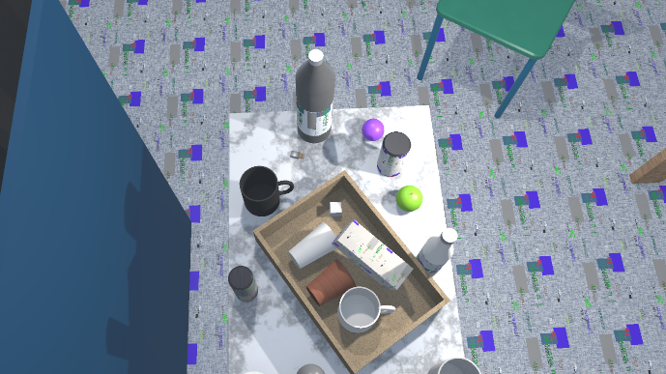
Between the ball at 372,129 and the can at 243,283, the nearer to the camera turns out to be the can.
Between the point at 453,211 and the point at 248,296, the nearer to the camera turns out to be the point at 248,296.
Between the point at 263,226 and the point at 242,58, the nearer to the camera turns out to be the point at 263,226.
